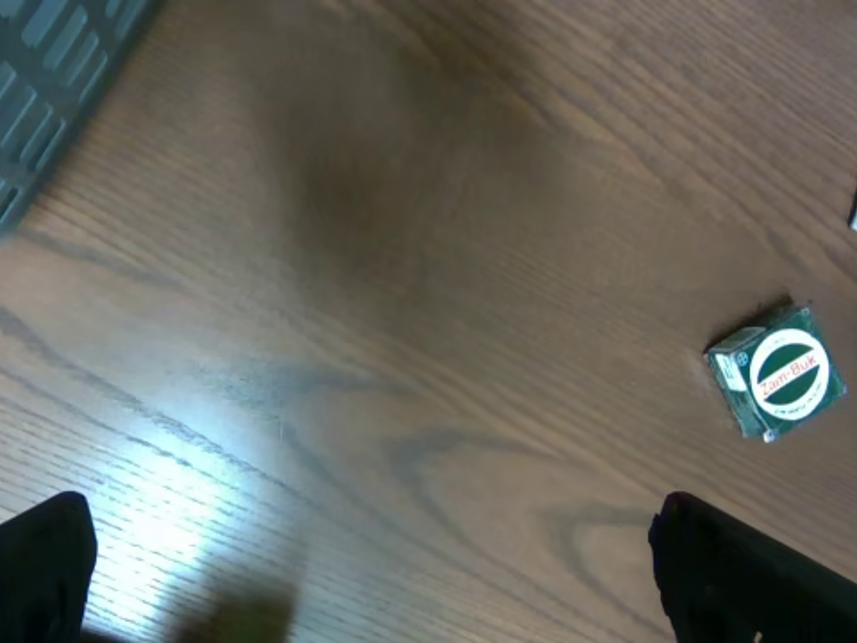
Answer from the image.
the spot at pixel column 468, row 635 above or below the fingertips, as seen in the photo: below
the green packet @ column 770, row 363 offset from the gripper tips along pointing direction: 23.4 cm
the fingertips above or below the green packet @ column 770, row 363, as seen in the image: below
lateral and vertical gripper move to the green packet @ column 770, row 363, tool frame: right by 24.5 cm, down by 10.4 cm
